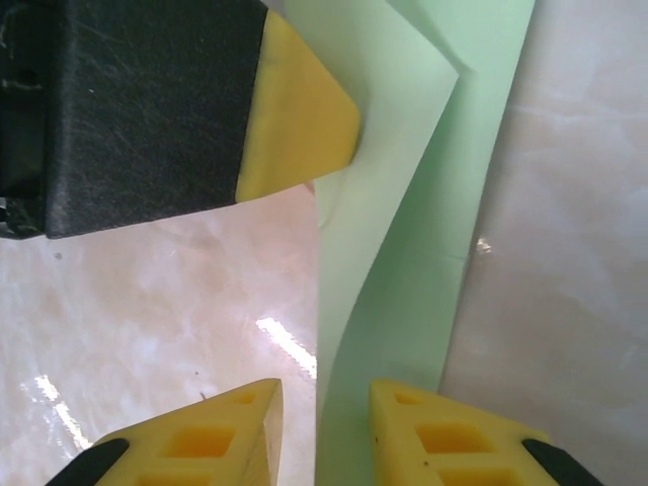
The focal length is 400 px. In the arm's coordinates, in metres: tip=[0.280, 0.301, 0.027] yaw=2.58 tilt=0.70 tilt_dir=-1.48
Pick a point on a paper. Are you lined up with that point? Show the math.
Paper: pixel (395, 336)
Where the gripper would land if lowered straight down: (353, 382)
Error right in the picture ≈ 0.011 m
Error up in the picture ≈ 0.013 m
Picture right, in the arm's axes = (cos(yaw), sin(yaw)) = (cos(2.58), sin(2.58)) = (-0.846, 0.533)
Picture up, in the arm's axes = (-sin(yaw), cos(yaw)) = (-0.533, -0.846)
Move = error right · picture right + error up · picture up = 0.011 · (-0.846, 0.533) + 0.013 · (-0.533, -0.846) = (-0.016, -0.005) m
Goal = tip + move = (0.280, 0.301) + (-0.016, -0.005) = (0.264, 0.296) m
Length of the move = √((-0.016)² + (-0.005)²) = 0.017 m
Lined up (within 0.02 m)? 0.017 < 0.02, so yes
